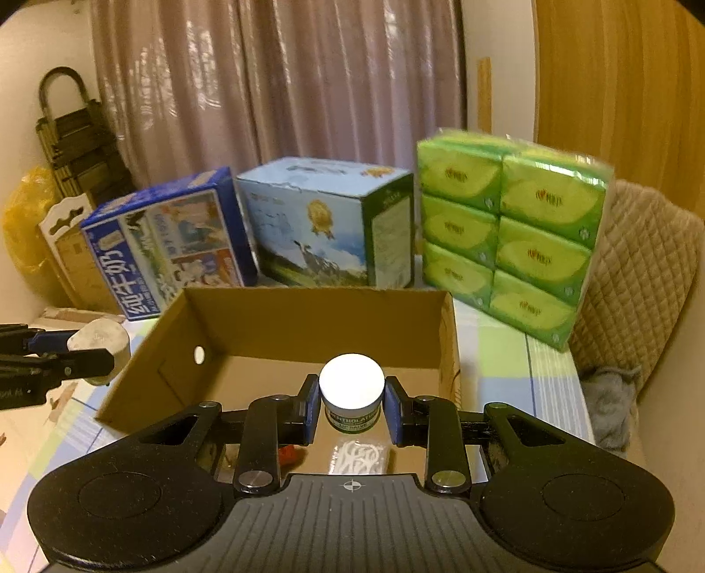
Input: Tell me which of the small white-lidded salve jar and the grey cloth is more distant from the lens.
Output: the grey cloth
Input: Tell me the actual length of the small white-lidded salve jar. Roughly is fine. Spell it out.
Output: three centimetres
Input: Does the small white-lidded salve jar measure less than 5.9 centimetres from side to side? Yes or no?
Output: yes
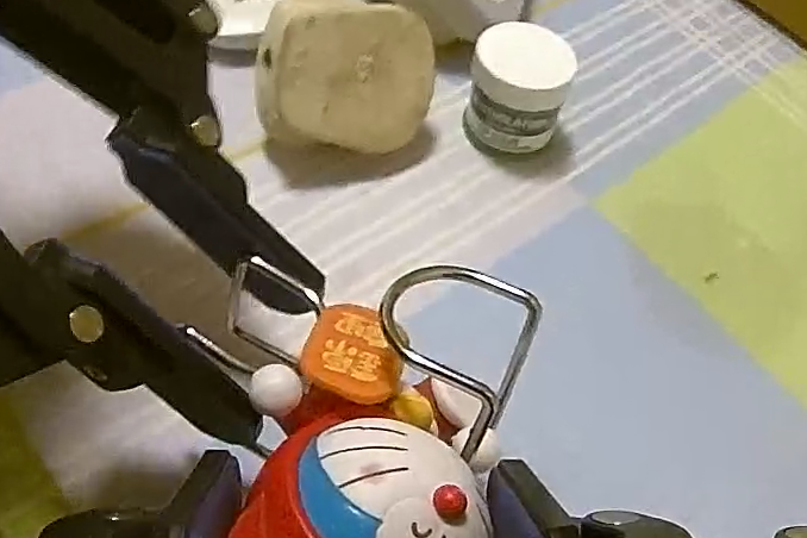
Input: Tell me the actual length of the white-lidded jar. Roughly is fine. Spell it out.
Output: four centimetres
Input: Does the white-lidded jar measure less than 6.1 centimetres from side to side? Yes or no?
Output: yes
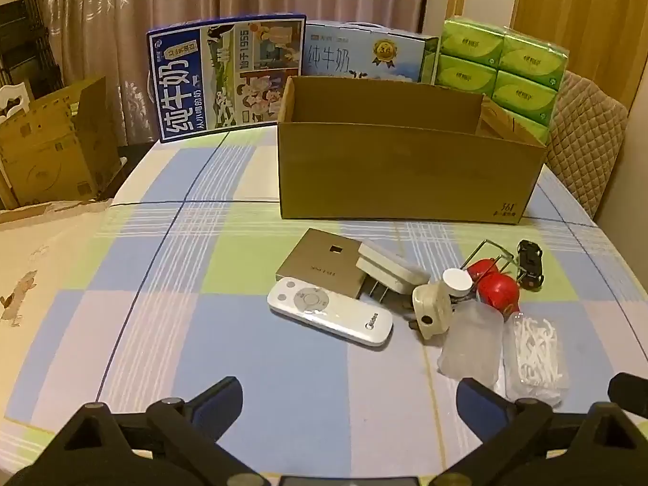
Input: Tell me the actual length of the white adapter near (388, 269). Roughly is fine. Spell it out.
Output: six centimetres
